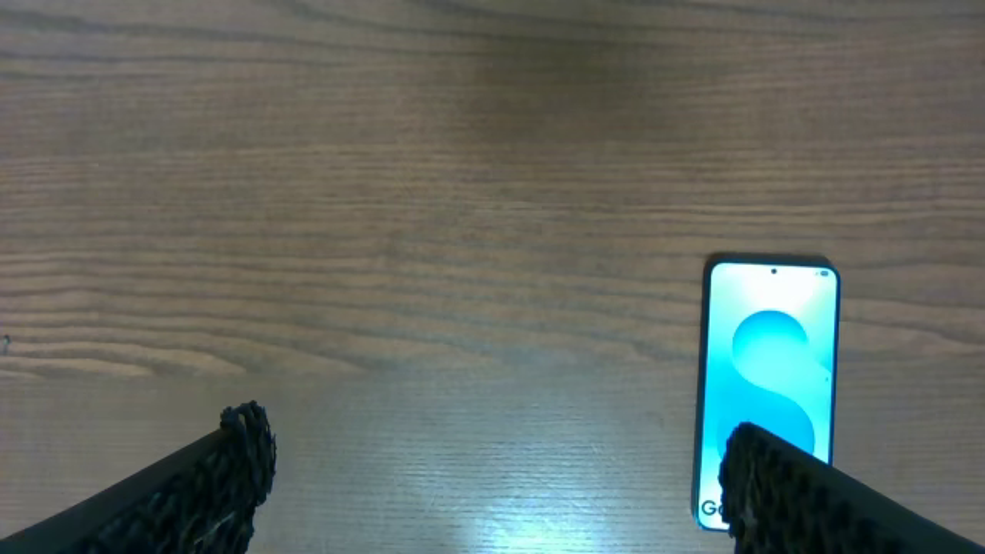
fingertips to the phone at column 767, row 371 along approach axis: 0.165 meters
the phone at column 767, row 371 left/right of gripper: Right
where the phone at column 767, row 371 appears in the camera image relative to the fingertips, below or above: Above
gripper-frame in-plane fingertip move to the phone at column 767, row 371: Right by 0.158 meters; down by 0.104 meters
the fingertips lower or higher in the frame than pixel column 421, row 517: Higher
